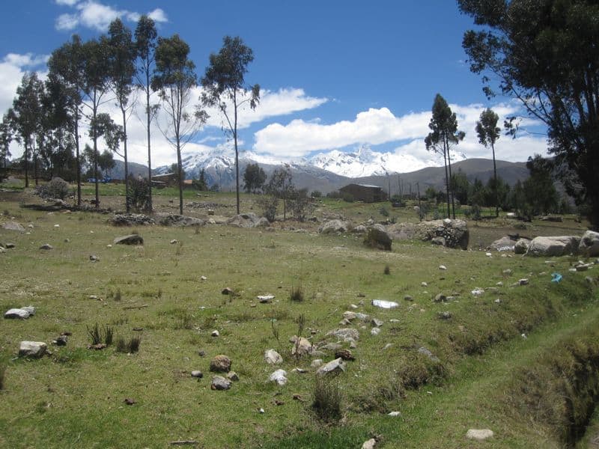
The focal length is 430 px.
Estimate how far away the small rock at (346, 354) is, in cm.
709.4
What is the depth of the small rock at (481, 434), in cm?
533.6
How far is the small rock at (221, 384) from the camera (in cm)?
600.0
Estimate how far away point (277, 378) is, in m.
6.305
